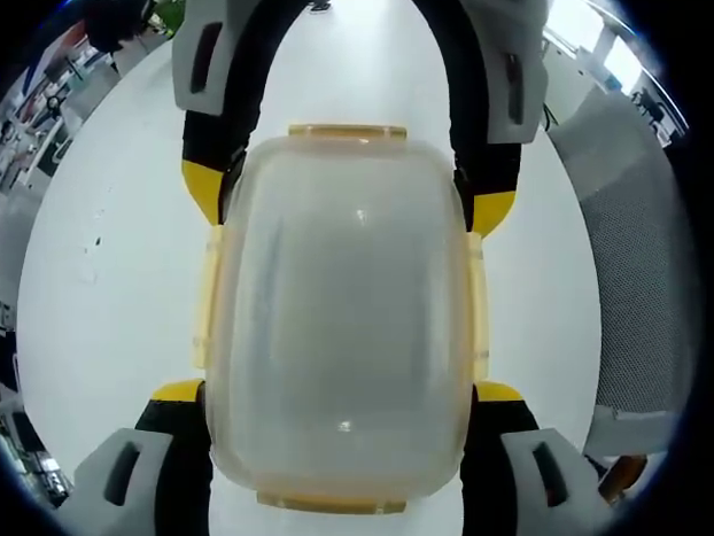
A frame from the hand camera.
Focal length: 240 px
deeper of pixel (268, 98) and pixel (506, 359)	Pixel (268, 98)
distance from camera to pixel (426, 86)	23.6 cm
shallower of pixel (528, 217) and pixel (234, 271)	Pixel (234, 271)
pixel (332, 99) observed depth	21.9 cm
